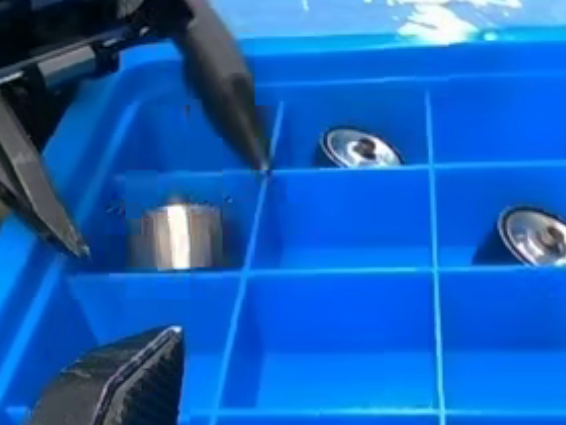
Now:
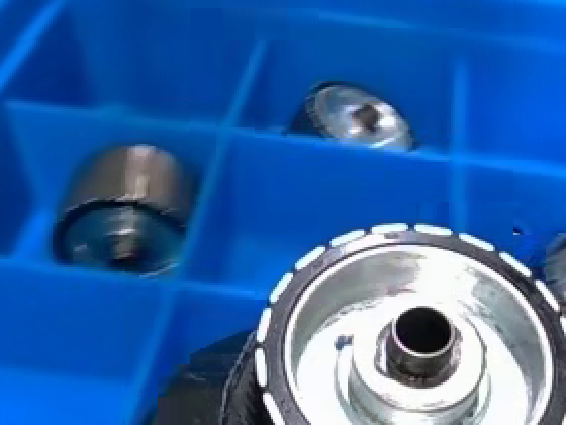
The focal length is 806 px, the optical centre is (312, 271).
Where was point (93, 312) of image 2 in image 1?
[194, 301]
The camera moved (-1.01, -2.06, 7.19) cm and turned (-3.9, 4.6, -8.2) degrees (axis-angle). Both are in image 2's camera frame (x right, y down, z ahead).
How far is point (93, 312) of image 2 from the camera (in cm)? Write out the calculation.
Match in image 1: (194, 301)
Lens distortion: small
With the camera's turn undone = (194, 301) rotated by (3.9, -4.6, 8.2) degrees = (128, 224)
Disparity in y = 224 - 312 = -88 px
Pixels from centre = 224 - 271 = -47 px
Depth = (focal length * move down - pixels from centre * move ahead) / disparity = (806 * (-2.06) - (-47) * 7.19) / (-88) = (-1660.36 - (-337.93)) / (-88) = -1322.43 / (-88) = 15.0 cm
